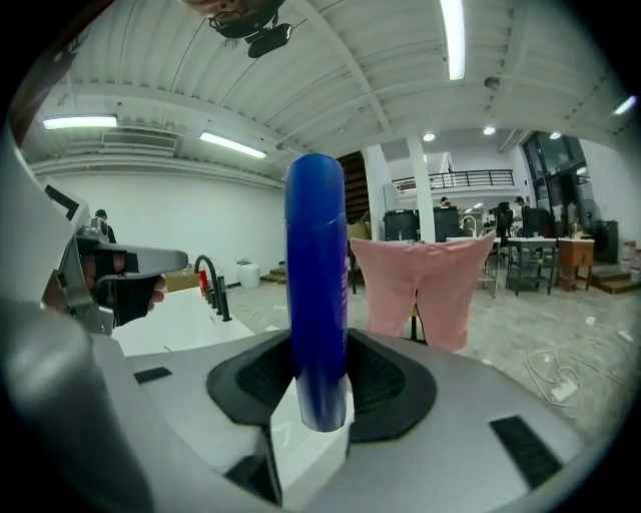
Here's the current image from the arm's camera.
Query: Work out how far the point at (355, 207) is from the point at (444, 157). Give it in meters. A rough figure will do. Answer in a sentence.
Result: The point at (355, 207) and the point at (444, 157) are 5.5 m apart.
Query: How far does the camera sit from the point at (411, 194)? Give it in meters. A rough figure will do. Answer in a sentence.
Result: The distance from the camera to the point at (411, 194) is 6.4 m.
Query: For the log: distance between the point at (435, 157) and the point at (351, 294)? Give it in meters. A rough figure will do. Answer in a sentence.
Result: The estimated distance from the point at (351, 294) to the point at (435, 157) is 7.5 m.
Query: Looking at this photo, what's the depth of the point at (237, 211)? Give it in meters. A rough figure will do. Answer in a sentence.
Result: The camera depth at the point at (237, 211) is 3.3 m.
